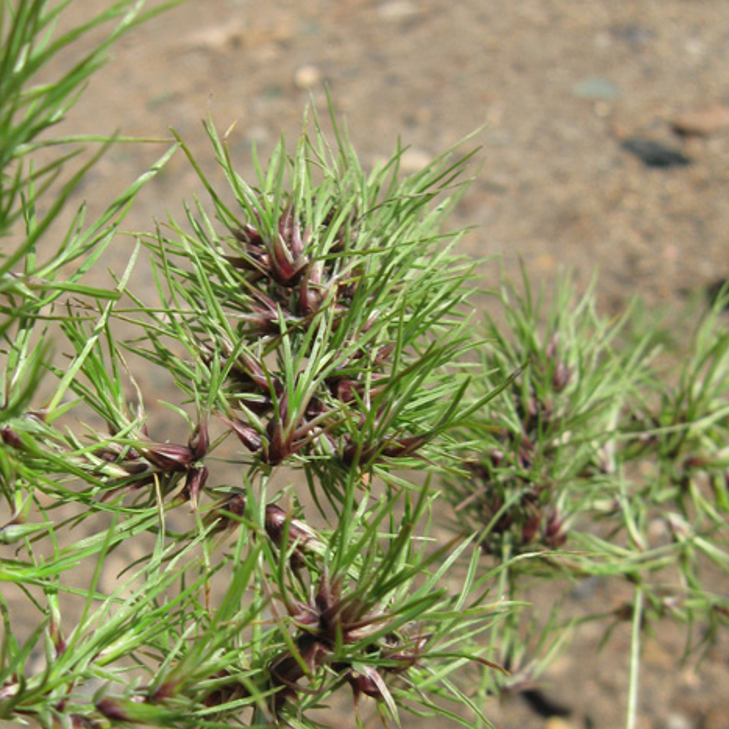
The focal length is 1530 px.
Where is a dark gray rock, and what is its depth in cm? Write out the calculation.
Pixel: (656, 153)
Edges: (622, 142), (690, 163)
Span in the image = √((690 − 622)² + (163 − 142)²) = 71 px
Real span ≈ 2.7 cm
Depth = focal length × real span ÷ span in the image = 1530 × 2.7 ÷ 71 = 58.2 cm
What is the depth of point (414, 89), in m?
0.646
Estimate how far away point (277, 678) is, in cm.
23.4
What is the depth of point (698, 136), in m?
0.590
